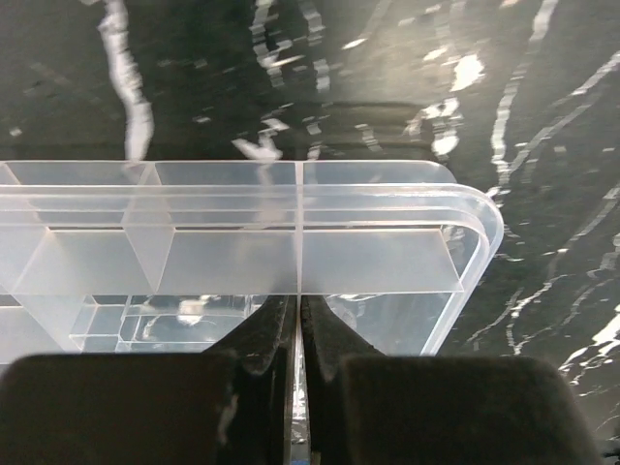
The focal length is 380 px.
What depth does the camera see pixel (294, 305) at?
11.2 centimeters

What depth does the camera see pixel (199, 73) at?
10.0 centimeters

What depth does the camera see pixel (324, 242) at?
12.1 centimeters

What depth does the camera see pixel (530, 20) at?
9.3 centimeters

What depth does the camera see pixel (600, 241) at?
15.0 centimeters

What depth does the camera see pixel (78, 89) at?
10.2 centimeters

